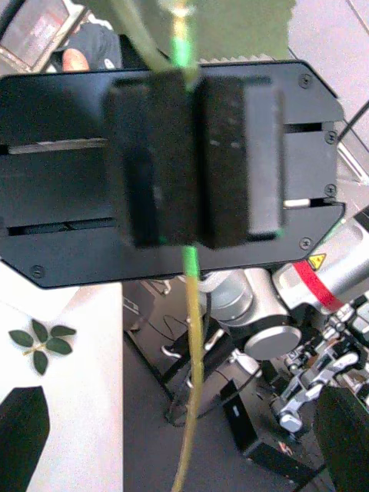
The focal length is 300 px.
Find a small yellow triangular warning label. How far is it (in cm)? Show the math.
Position in the image: (317, 261)
Edge pixels: (311, 266), (324, 253)
Apparent span = √((324 − 311)² + (266 − 253)²) = 18 px
True span ≈ 2.4 cm
Depth = focal length × true span / apparent span = 300 × 2.4 / 18 = 40.0 cm
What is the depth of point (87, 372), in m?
0.551
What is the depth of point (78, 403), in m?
0.482
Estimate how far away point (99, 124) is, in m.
0.090
